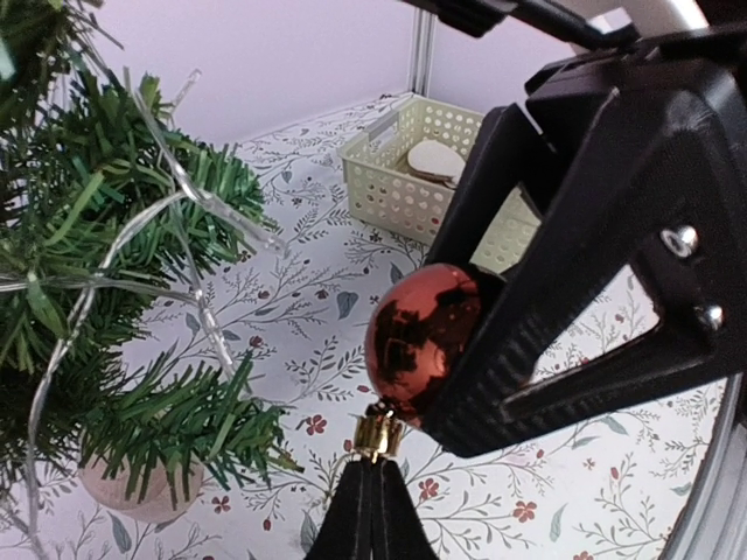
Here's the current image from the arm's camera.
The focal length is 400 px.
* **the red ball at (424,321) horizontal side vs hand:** right
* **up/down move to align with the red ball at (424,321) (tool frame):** 3.7 cm up
